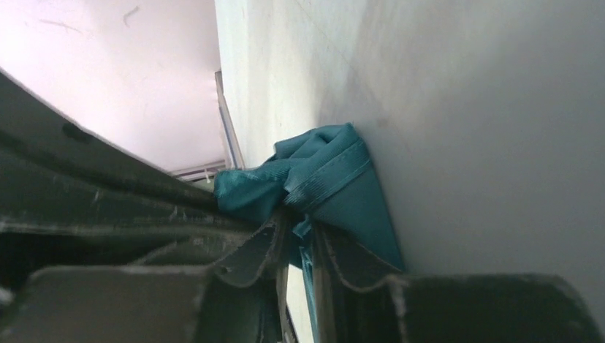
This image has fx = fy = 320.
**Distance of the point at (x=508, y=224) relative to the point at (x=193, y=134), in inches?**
~28.0 in

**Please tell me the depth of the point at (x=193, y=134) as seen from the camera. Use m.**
Looks like 0.706 m.

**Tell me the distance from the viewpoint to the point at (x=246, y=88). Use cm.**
It's 31.2 cm away.

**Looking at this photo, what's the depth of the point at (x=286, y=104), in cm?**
I'd estimate 19.3 cm.

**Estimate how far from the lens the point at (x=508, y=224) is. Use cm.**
Depth: 6.2 cm.

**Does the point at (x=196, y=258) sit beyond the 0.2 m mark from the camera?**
No

